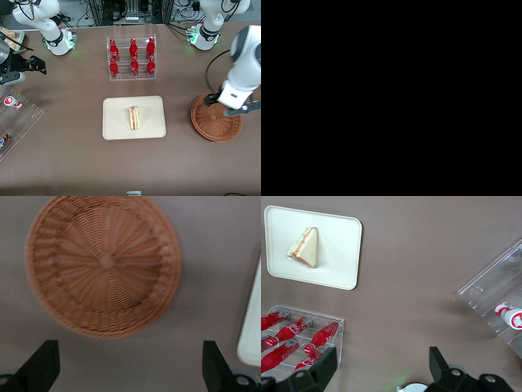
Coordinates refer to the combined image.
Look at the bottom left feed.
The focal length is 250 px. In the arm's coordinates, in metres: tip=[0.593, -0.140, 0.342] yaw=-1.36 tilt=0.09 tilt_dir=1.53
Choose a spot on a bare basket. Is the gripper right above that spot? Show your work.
Bare basket: at (103, 260)
Where the gripper would land: (159, 268)
Gap right in the picture ≈ -0.114 m
Gap up in the picture ≈ 0.016 m
Picture right, in the arm's axes = (cos(yaw), sin(yaw)) = (cos(-1.36), sin(-1.36)) = (0.209, -0.978)
Picture up, in the arm's axes = (-sin(yaw), cos(yaw)) = (0.978, 0.209)
Move = gap right * picture right + gap up * picture up = -0.114 * (0.209, -0.978) + 0.016 * (0.978, 0.209) = (-0.008, 0.115) m
Goal = tip + move = (0.593, -0.140) + (-0.008, 0.115) = (0.585, -0.025) m
Length of the move = sqrt((-0.008)^2 + 0.115^2) = 0.115 m
Lined up (within 0.02 m)? 0.115 >= 0.02, so no
